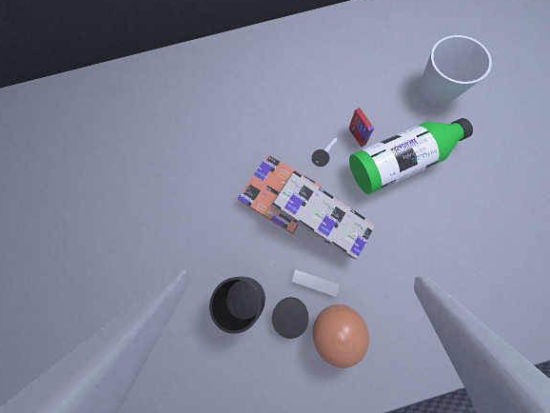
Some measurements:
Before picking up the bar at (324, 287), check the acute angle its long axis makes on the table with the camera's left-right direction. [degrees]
19
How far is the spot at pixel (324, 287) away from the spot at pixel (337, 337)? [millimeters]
74
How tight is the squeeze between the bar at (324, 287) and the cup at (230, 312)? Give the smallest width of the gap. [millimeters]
39
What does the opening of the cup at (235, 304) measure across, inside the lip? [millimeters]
55
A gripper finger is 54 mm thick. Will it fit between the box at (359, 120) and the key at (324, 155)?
No
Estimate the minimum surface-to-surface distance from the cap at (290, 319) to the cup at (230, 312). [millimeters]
13
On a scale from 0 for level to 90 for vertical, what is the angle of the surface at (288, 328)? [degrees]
0
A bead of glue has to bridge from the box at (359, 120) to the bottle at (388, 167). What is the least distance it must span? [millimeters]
14
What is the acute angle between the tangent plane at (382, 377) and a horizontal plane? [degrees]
0
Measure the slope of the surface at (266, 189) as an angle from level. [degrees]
0
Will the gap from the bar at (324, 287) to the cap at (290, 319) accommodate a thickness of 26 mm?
No
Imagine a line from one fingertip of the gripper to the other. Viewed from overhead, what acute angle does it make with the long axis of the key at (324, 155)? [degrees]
70
